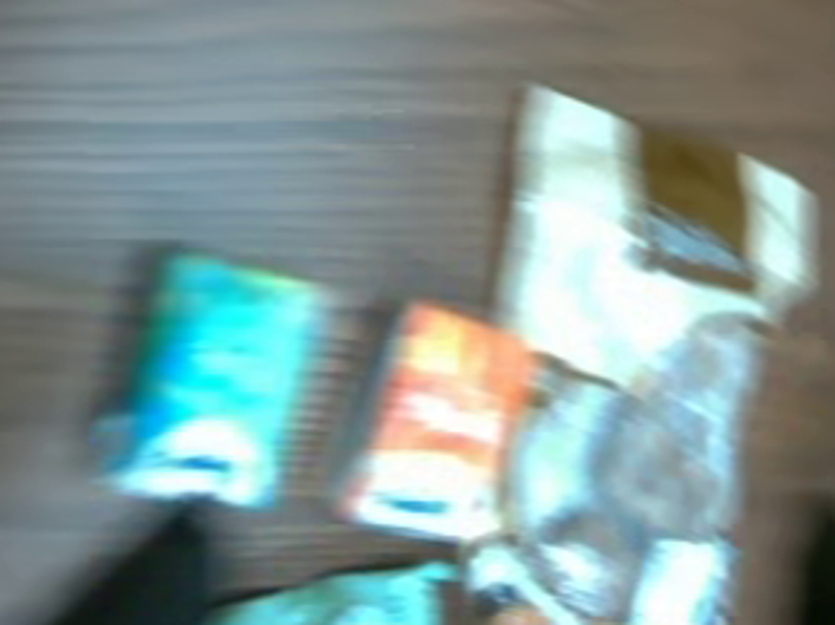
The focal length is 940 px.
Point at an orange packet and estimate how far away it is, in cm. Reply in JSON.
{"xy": [453, 381], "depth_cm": 31.9}
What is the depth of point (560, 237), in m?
0.354
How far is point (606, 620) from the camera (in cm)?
34.8
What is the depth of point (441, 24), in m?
0.350
